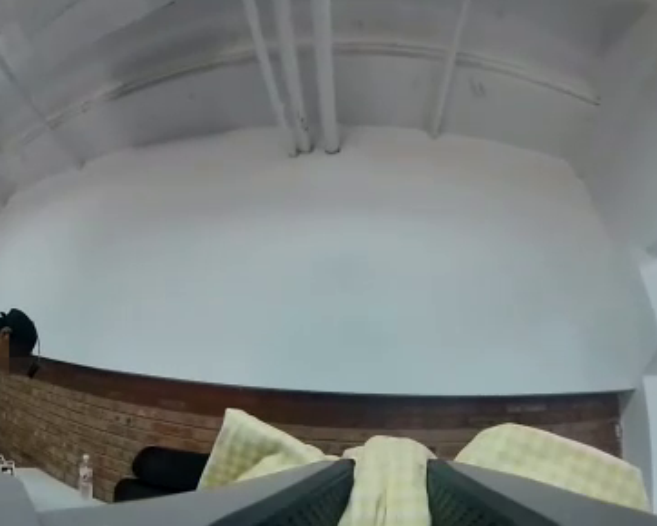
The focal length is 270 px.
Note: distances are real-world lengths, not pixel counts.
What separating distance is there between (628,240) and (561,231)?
1.376 feet

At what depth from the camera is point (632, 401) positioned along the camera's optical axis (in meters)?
0.700

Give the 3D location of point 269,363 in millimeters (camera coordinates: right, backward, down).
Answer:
(-254, -1089, 401)

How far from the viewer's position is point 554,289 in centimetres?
106.6

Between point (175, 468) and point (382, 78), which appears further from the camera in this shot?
point (382, 78)

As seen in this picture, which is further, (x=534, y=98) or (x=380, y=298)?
(x=534, y=98)

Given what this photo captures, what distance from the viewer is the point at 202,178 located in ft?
5.853

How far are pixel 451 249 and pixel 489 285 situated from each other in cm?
25.7

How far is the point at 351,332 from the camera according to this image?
110.5 cm

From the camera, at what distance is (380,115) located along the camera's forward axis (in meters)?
1.798

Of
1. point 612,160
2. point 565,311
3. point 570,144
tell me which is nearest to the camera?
point 565,311

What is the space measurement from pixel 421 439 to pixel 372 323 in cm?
54.7

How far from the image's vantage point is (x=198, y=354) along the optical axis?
3.808 feet

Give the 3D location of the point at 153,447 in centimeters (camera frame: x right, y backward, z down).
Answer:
(-82.5, -98.3, 74.1)

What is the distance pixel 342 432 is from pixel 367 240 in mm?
893

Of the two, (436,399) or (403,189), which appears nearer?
(436,399)

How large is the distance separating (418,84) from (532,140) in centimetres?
90.0

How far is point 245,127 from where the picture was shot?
2032 mm

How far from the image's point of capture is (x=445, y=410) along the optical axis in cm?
97.5

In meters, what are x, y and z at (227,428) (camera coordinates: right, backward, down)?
(-0.054, -0.120, 0.078)

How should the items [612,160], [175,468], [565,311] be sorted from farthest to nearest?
[612,160]
[565,311]
[175,468]

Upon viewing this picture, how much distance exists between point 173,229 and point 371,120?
55.05 inches

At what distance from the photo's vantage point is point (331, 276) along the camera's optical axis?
1.258 metres
